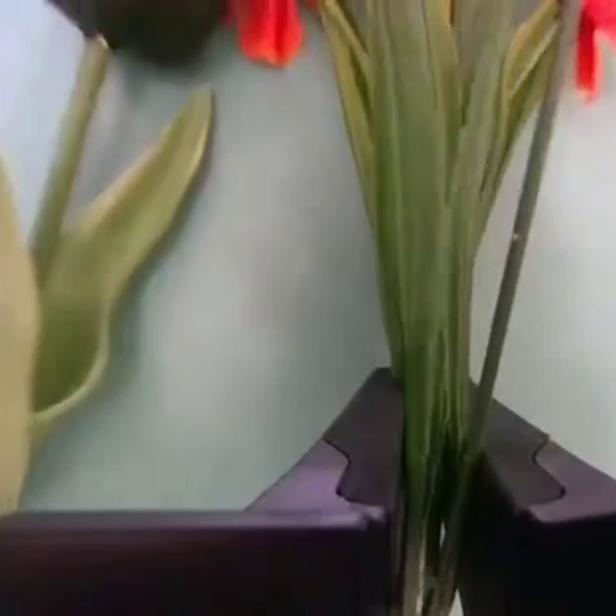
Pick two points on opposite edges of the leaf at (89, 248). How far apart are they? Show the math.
Physical span ~ 1.6 cm
Edges: (62, 236), (135, 270)
Span in the image = sqrt((135 - 62)**2 + (270 - 236)**2) = 81 px
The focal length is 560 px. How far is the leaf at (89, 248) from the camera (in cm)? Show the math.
Distance from the camera = focal length * physical span / span in the image = 560 * 1.6 / 81 = 11.1 cm
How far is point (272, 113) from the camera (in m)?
0.122
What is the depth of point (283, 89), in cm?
12.2
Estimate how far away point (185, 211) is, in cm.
11.8
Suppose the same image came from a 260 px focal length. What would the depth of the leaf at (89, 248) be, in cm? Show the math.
Distance from the camera = focal length * physical span / span in the image = 260 * 1.6 / 81 = 5.1 cm
